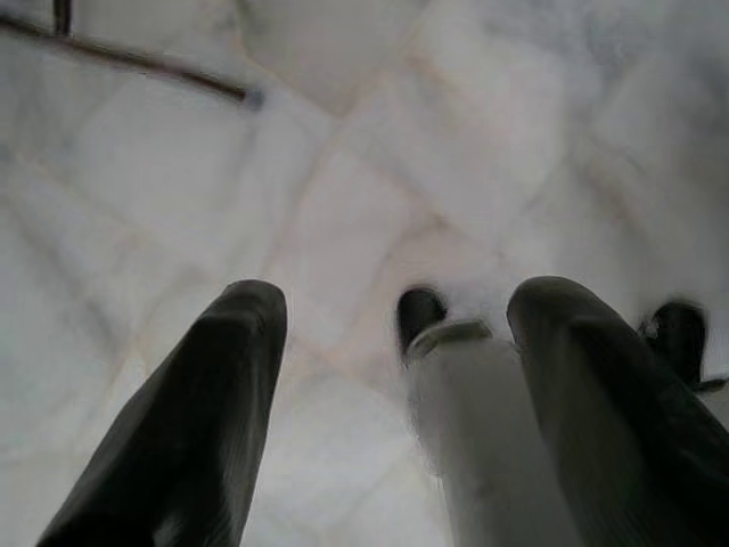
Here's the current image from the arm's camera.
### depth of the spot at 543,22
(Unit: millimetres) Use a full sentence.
By my estimate, the spot at 543,22 is 610 mm from the camera.

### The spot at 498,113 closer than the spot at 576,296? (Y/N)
N

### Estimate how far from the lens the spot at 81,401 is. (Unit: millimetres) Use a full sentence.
Relative to the camera, the spot at 81,401 sits at a depth of 675 mm.

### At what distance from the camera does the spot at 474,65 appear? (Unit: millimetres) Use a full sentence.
Looking through the camera, the spot at 474,65 is about 616 mm away.

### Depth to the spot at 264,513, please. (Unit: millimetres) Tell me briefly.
The camera depth at the spot at 264,513 is 655 mm.

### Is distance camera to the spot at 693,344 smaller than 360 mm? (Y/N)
N

